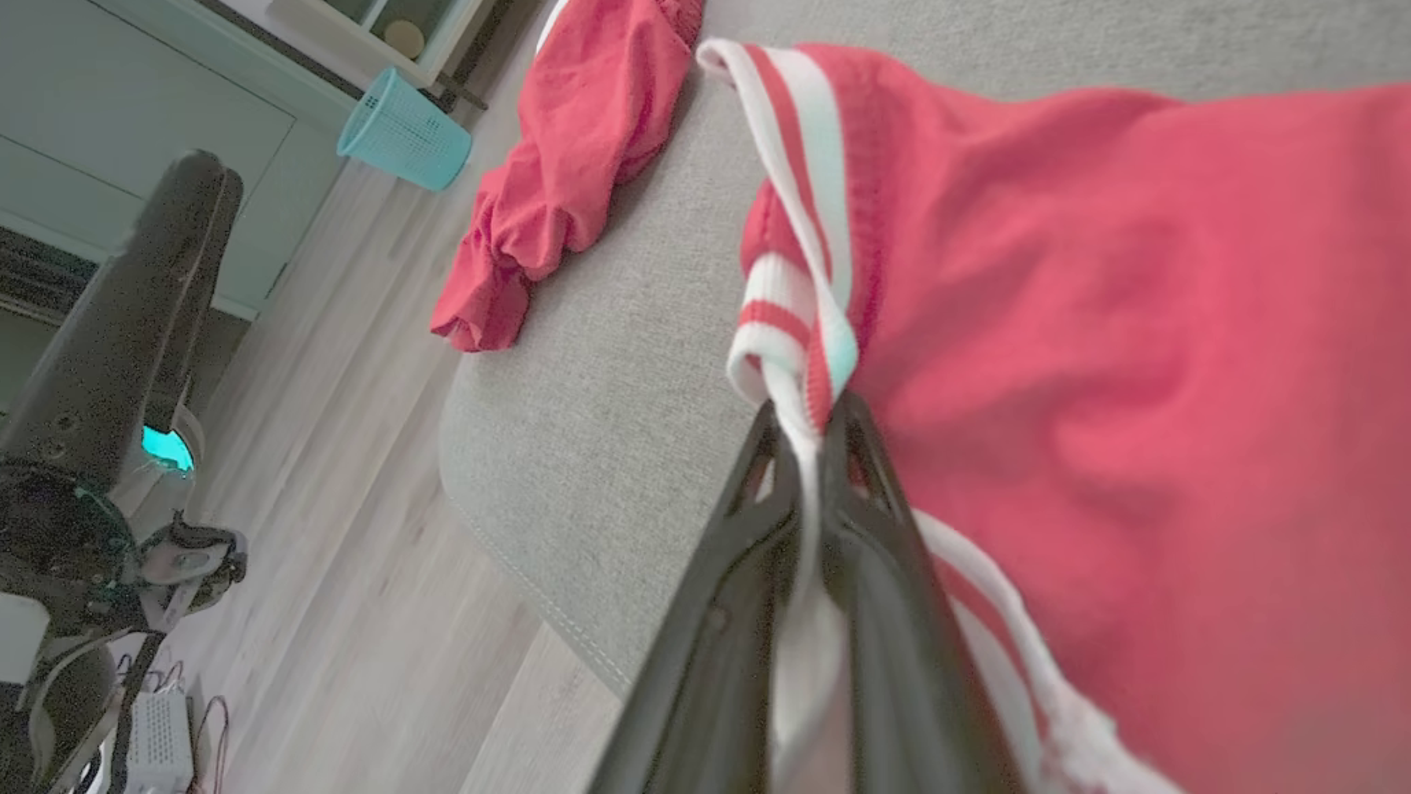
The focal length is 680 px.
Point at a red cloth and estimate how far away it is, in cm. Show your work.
Pixel: (614, 54)
Edge pixels: (519, 114), (644, 168)
Size in the image = √((644 − 519)² + (168 − 114)²) = 136 px
Physical size ≈ 6.3 cm
Depth = focal length × physical size ÷ size in the image = 680 × 6.3 ÷ 136 = 31.5 cm
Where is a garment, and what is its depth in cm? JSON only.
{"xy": [1248, 338], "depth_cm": 10.8}
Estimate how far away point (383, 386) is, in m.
1.628
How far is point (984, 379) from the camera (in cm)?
11.8
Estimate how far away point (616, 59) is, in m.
0.319
